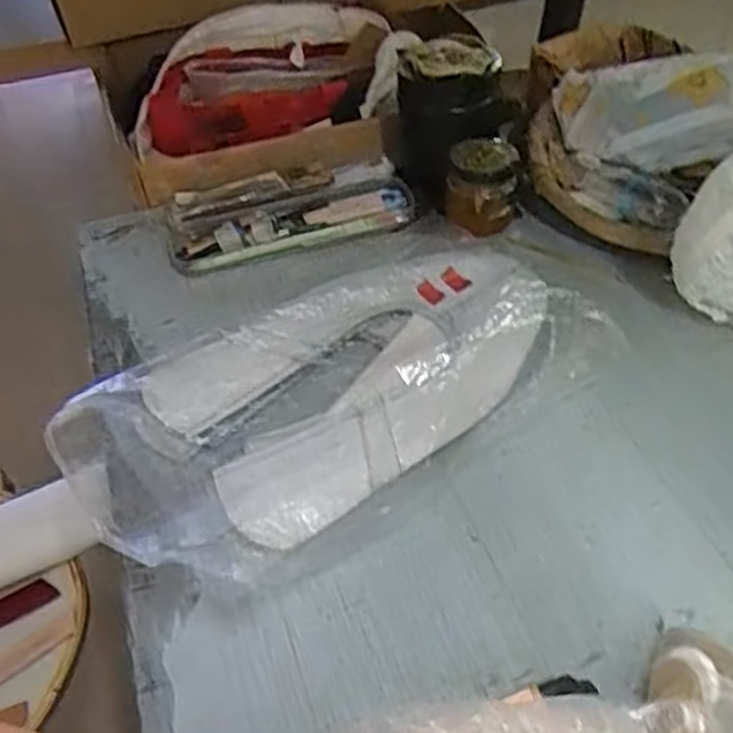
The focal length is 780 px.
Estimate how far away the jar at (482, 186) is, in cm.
66.9
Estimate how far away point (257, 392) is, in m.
0.512
